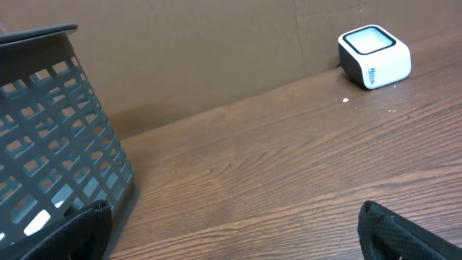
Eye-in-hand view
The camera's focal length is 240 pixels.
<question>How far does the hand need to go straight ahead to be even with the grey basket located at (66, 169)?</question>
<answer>The grey basket located at (66, 169) is 0.145 meters ahead.</answer>
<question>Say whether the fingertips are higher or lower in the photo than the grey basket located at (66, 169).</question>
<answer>The fingertips are lower in the photo.</answer>
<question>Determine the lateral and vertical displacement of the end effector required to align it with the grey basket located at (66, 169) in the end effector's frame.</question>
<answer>Aligning the claw with the grey basket located at (66, 169) in the end effector's frame takes 0.186 meters to the left and 0.083 meters down.</answer>
